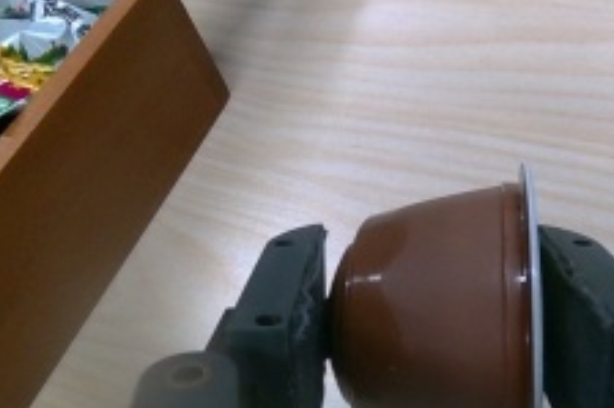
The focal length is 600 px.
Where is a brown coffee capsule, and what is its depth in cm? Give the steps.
Location: (437, 280)
Endpoints: (334, 336), (534, 329)
Apparent span = sqrt((534 - 334)^2 + (336 - 329)^2) = 200 px
Real span ≈ 3.1 cm
Distance = focal length * real span / apparent span = 600 * 3.1 / 200 = 9.3 cm
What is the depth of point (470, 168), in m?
0.176
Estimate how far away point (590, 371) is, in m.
0.077
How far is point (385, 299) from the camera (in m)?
0.089
